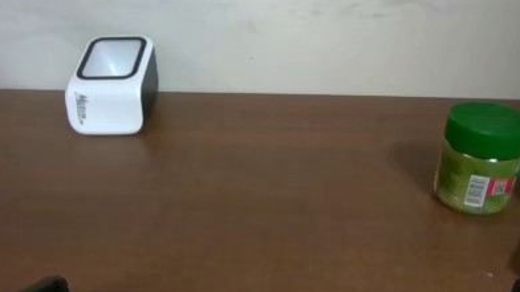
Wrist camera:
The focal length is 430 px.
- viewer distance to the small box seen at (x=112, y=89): 50.0 centimeters.
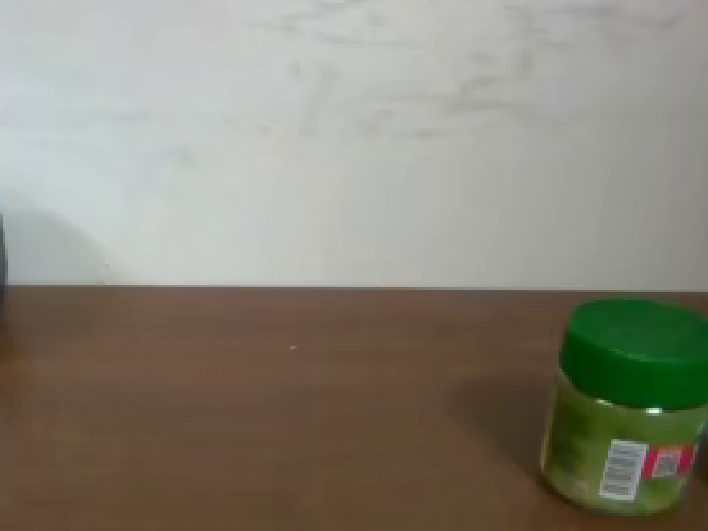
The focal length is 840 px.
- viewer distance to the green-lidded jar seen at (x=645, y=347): 35.1 centimeters.
